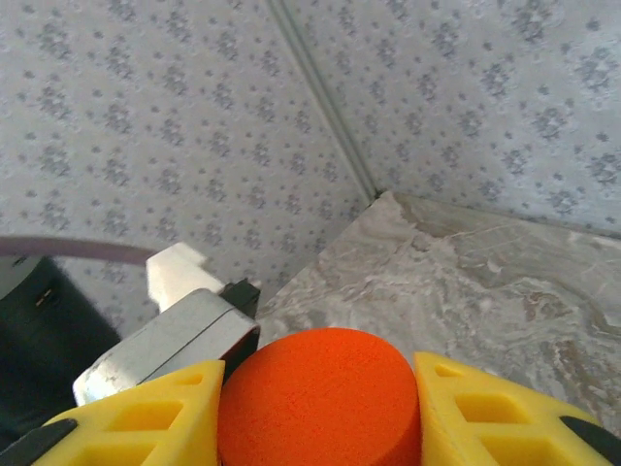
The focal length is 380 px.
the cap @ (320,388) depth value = 8.6 centimetres
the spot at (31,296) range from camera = 14.8 centimetres
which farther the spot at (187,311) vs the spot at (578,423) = the spot at (187,311)
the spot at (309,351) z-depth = 9.6 centimetres
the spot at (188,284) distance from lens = 12.8 centimetres
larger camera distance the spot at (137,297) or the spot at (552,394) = the spot at (137,297)
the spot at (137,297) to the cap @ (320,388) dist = 69.2 centimetres
